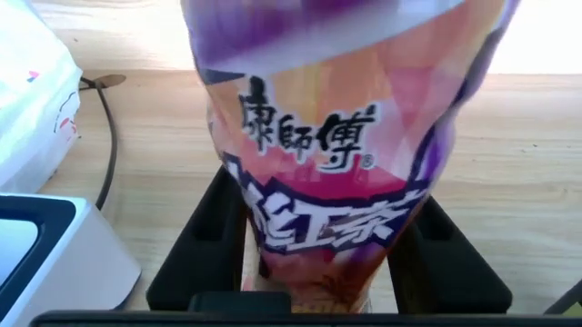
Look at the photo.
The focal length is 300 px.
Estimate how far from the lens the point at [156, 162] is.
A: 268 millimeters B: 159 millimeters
A: 268 millimeters
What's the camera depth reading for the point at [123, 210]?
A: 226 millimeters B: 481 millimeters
A: 226 millimeters
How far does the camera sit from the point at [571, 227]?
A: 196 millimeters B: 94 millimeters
A: 196 millimeters
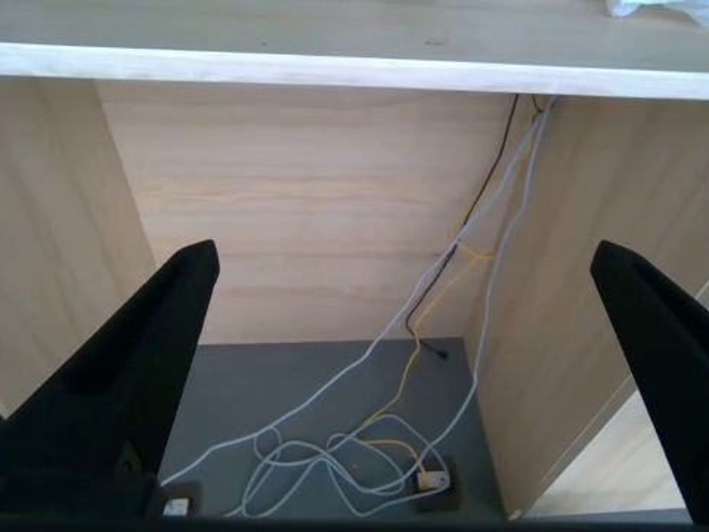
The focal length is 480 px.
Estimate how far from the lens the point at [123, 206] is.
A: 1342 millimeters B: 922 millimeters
B: 922 millimeters
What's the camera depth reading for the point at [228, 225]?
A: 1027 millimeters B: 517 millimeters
A: 1027 millimeters
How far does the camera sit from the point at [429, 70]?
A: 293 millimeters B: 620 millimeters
A: 293 millimeters
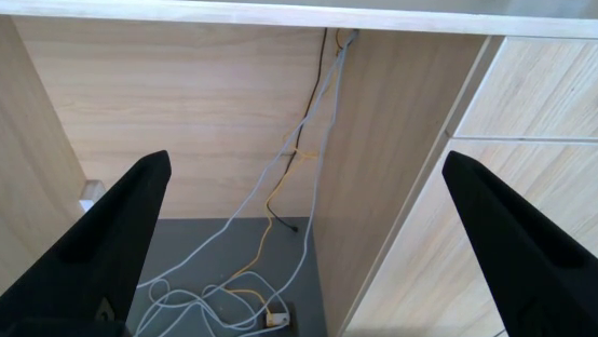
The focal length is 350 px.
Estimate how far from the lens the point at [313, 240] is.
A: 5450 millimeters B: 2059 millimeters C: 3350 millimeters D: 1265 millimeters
D: 1265 millimeters
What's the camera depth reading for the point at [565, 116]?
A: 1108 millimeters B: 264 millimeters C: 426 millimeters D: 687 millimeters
C: 426 millimeters
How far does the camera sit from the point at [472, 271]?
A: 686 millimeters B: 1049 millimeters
A: 686 millimeters
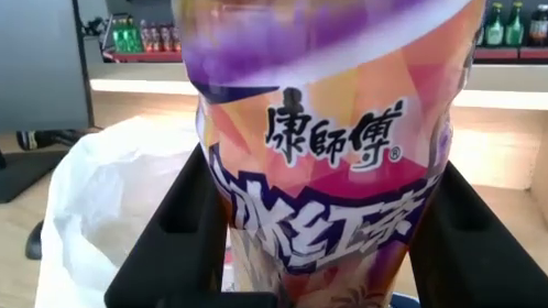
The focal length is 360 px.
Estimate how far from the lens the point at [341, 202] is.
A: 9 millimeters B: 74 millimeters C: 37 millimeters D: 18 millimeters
B: 74 millimeters
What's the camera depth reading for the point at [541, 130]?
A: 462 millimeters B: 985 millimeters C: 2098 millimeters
A: 462 millimeters
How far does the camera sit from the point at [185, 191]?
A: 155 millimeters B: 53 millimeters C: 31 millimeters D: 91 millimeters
D: 91 millimeters
